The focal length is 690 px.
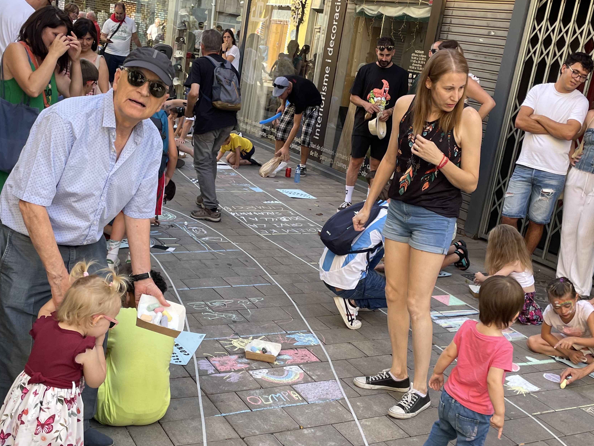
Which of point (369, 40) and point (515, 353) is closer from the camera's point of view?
point (515, 353)

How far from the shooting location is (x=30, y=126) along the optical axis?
4.50 m

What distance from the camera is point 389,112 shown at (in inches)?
315

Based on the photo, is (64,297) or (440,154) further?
(440,154)

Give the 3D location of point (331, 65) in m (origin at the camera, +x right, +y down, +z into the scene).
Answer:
(0.56, -2.51, 11.03)

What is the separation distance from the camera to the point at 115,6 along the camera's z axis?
1468 centimetres

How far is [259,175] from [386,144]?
2285mm

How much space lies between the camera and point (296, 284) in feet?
19.3

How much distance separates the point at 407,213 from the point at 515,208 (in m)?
3.32

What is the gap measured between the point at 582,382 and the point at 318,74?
25.2 ft

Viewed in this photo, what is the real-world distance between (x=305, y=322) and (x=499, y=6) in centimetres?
498

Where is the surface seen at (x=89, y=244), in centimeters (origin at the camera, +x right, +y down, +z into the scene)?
(-92, 10, 302)

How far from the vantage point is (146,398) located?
3.41 meters

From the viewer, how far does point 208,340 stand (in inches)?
180

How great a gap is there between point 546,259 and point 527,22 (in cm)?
262

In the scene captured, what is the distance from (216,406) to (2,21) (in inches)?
138

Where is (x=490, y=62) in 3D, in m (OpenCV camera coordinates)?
(2.28, -1.90, 8.19)

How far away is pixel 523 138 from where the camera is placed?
7.47 m

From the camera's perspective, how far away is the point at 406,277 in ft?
13.5

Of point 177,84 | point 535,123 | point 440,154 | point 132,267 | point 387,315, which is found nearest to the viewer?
point 132,267

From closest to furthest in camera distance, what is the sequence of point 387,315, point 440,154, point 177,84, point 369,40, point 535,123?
point 440,154
point 387,315
point 535,123
point 369,40
point 177,84

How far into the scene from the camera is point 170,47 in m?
6.27

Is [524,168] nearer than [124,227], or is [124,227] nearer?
[124,227]
